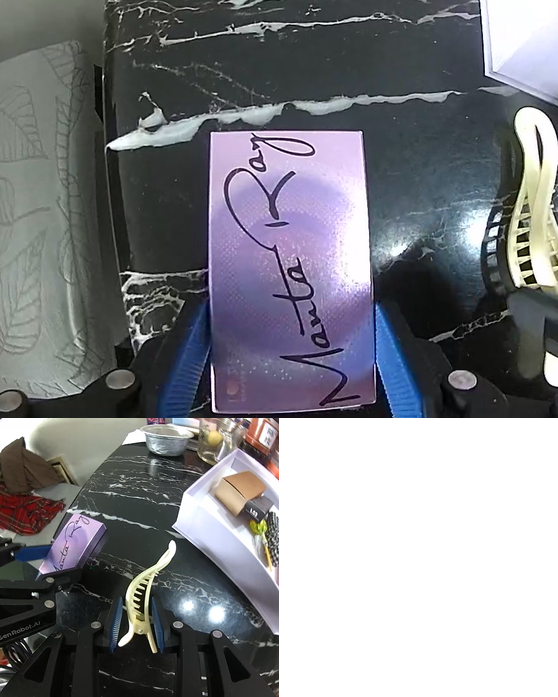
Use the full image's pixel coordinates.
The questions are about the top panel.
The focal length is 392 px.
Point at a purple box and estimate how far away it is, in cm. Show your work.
Position in the image: (290, 269)
Edge pixels: (209, 274), (371, 269)
Apparent span = sqrt((371 - 209)^2 + (274 - 269)^2) = 162 px
Real span ≈ 4.9 cm
Depth = focal length * real span / apparent span = 392 * 4.9 / 162 = 11.9 cm
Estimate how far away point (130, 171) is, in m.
0.135
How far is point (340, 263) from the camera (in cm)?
11.5
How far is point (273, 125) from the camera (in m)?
0.141
